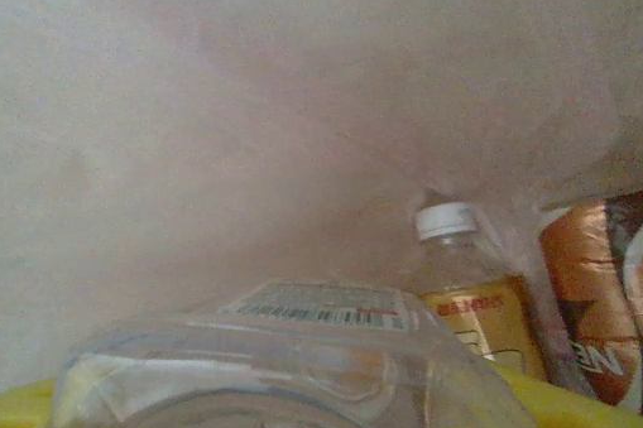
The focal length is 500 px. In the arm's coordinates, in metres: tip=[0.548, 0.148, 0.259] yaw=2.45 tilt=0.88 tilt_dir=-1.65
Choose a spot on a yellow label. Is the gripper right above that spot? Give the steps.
Yellow label: at (494, 331)
Spot straight below the gripper: (268, 386)
Gap right in the picture ~ 0.007 m
Gap up in the picture ~ 0.004 m
Picture right, in the arm's axes = (cos(yaw), sin(yaw)) = (cos(2.45), sin(2.45)) = (-0.770, 0.638)
Picture up, in the arm's axes = (-sin(yaw), cos(yaw)) = (-0.638, -0.770)
Move = gap right * picture right + gap up * picture up = 0.007 * (-0.770, 0.638) + 0.004 * (-0.638, -0.770) = (-0.008, 0.001) m
Target = tip + move = (0.548, 0.148) + (-0.008, 0.001) = (0.540, 0.149) m
Distance to move = sqrt((-0.008)**2 + 0.001**2) = 0.008 m
Lined up (within 0.02 m)? 0.008 < 0.02, so yes
